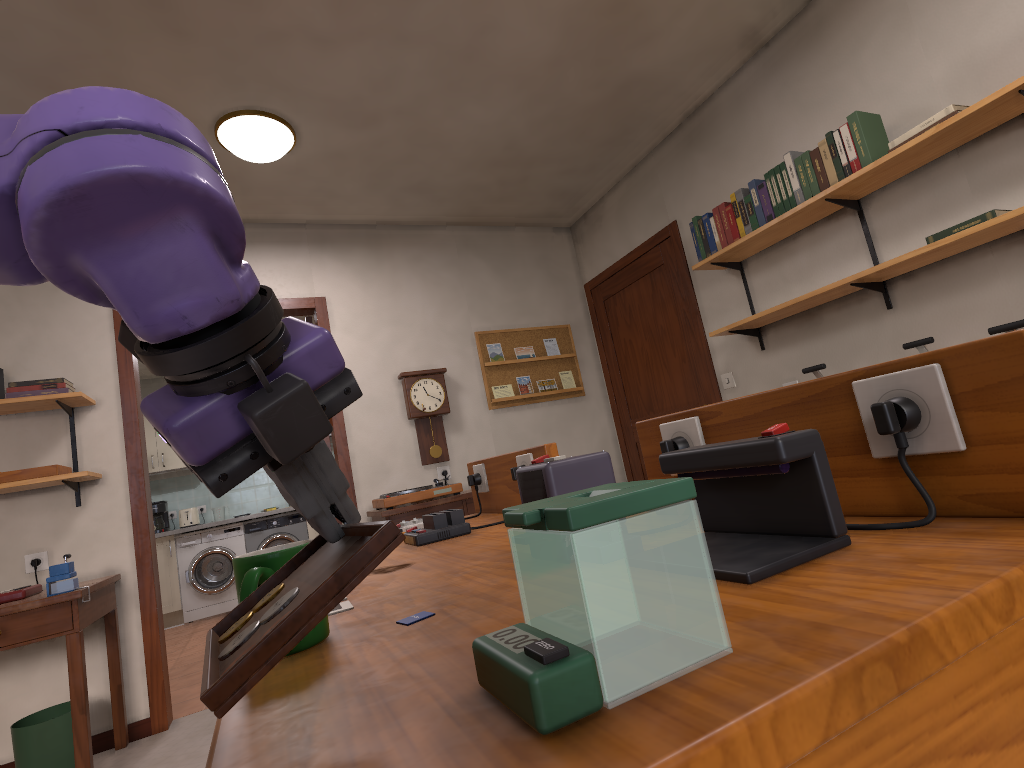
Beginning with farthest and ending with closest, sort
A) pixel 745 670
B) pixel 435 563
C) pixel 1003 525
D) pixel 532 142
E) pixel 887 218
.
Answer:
pixel 532 142, pixel 887 218, pixel 435 563, pixel 1003 525, pixel 745 670

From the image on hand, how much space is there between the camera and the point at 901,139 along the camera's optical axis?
1903 mm

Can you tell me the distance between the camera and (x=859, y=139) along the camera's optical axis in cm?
202.1

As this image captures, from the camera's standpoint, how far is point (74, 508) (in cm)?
258.4

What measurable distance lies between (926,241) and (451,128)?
6.846ft

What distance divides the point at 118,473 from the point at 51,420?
0.393 metres

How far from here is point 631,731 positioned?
253 millimetres

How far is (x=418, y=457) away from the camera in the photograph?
130.47 inches

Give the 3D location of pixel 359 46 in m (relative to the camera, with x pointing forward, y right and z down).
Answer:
(2.093, -0.593, -1.313)

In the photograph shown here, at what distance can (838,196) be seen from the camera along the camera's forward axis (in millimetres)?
2162

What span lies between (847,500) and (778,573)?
0.729 feet

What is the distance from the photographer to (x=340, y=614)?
0.629m

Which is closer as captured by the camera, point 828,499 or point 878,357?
point 828,499

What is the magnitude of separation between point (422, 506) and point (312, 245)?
5.770 feet

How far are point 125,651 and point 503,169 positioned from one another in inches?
124.30

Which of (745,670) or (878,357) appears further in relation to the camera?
(878,357)

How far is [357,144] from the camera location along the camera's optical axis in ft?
8.789

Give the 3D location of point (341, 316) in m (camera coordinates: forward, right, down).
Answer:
(3.304, -1.047, -0.415)

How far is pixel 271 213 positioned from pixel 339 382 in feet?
10.754

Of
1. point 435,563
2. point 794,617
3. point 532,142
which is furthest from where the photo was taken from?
point 532,142

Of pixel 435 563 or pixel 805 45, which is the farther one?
pixel 805 45

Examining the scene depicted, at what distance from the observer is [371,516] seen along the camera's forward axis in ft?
9.777

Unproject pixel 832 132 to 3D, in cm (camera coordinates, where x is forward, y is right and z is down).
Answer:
(211.0, 125.7, -98.6)
